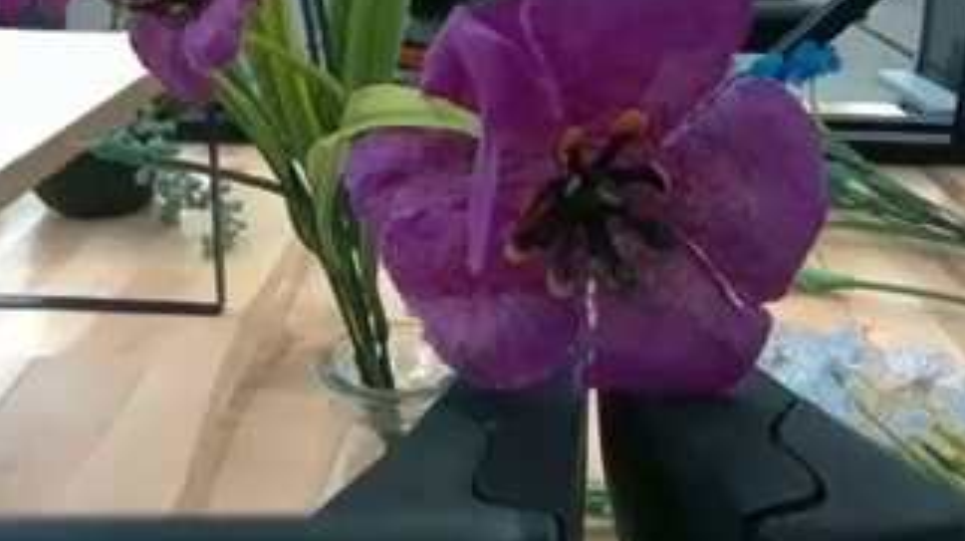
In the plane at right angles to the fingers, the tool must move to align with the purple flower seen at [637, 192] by 0.1cm to the right and 2.4cm up.
